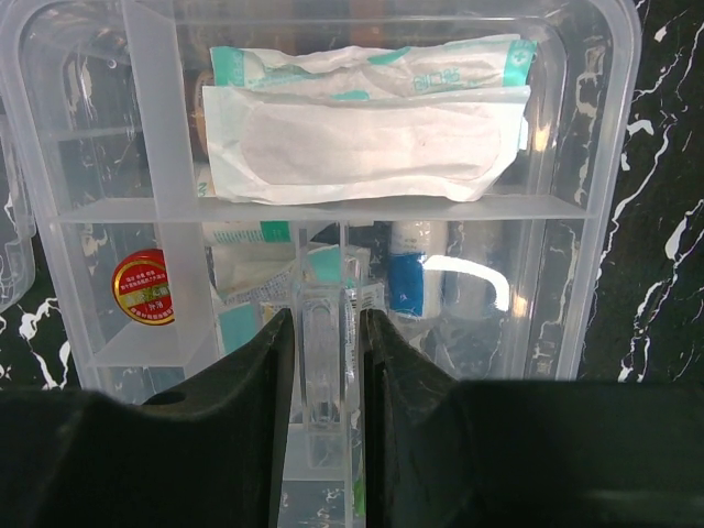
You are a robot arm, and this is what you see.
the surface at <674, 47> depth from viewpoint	9 inches
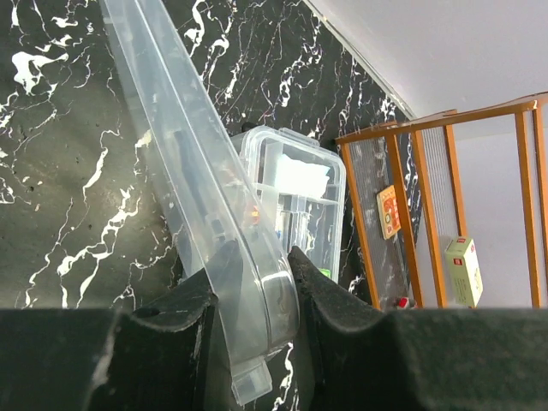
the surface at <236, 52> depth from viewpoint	19 inches
